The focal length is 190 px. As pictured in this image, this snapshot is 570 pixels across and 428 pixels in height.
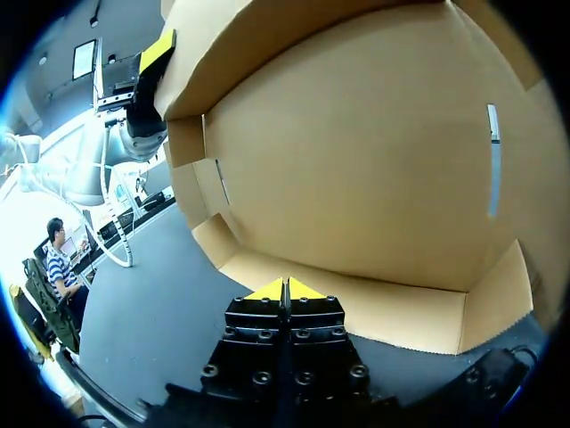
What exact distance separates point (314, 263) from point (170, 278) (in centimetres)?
16.0

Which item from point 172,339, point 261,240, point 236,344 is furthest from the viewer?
point 261,240

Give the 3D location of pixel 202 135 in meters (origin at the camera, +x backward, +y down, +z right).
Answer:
(-0.155, -0.074, -0.080)

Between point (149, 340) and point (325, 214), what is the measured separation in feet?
0.550

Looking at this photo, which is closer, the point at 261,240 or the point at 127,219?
the point at 261,240

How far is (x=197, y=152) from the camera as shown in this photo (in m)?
0.158

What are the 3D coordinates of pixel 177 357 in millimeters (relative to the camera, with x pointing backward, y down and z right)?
(-79, 93, -71)

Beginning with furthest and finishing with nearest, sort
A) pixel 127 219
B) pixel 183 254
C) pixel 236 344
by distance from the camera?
1. pixel 127 219
2. pixel 183 254
3. pixel 236 344

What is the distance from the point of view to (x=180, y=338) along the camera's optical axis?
0.094 metres

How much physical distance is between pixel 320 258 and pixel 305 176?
54 millimetres

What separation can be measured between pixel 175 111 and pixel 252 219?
115mm

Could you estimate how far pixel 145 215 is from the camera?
37.77 inches

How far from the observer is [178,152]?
145 millimetres

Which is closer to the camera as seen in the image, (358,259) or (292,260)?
(358,259)

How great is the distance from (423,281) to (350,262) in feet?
0.155

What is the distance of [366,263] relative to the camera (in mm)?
103

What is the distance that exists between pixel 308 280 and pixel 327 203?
5.1cm

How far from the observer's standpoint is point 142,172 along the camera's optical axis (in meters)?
1.956

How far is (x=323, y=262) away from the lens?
120 millimetres

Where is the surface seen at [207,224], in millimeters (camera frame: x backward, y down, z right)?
(-167, 10, -76)

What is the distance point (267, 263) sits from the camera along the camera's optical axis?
0.474 feet

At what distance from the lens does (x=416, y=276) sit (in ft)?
0.264

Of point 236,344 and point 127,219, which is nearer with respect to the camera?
point 236,344
